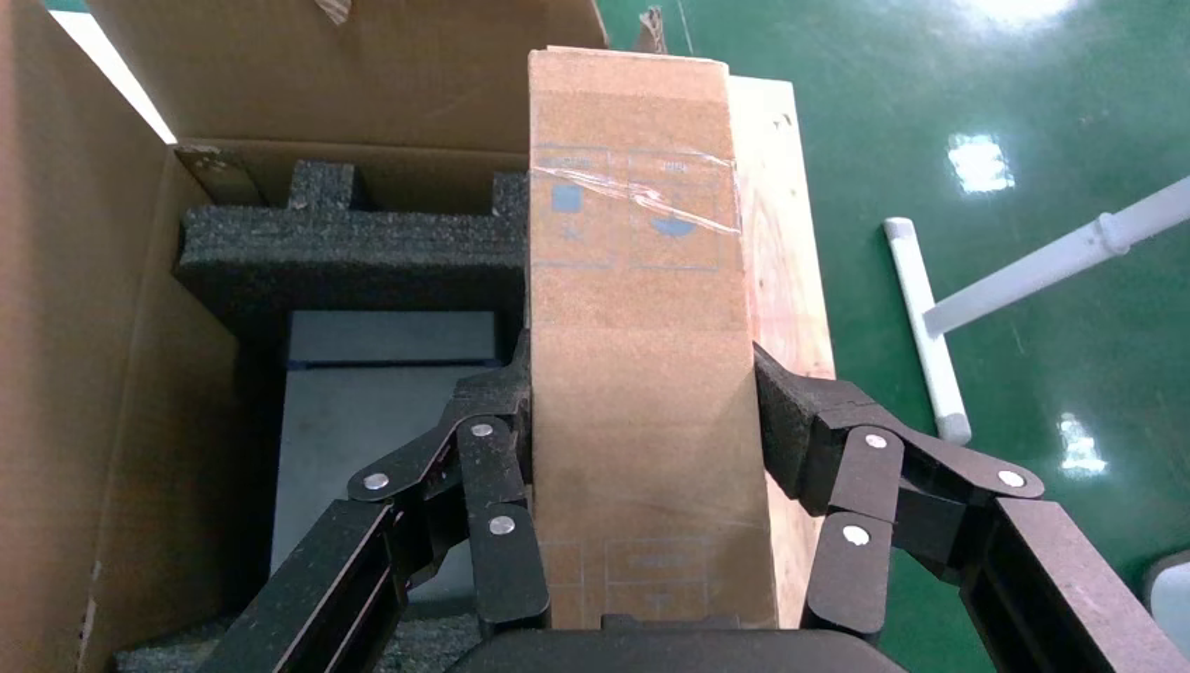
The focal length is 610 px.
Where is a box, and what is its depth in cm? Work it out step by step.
Location: (650, 501)
Edge pixels: (533, 344), (748, 332)
Size in the image = sqrt((748 - 533)^2 + (344 - 332)^2) = 215 px
Actual size ≈ 4.9 cm
Depth = focal length * actual size / size in the image = 610 * 4.9 / 215 = 13.9 cm
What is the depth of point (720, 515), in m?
0.133
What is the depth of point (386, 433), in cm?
46.5
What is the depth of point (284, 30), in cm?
32.9
